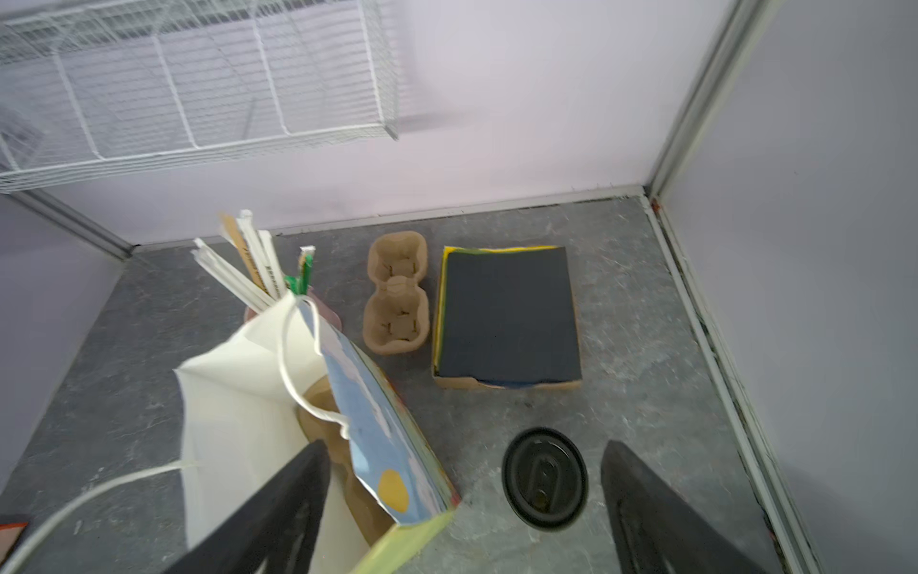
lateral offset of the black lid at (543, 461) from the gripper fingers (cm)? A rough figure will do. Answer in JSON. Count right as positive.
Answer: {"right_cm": 9}
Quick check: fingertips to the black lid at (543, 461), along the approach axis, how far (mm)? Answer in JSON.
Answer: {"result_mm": 158}
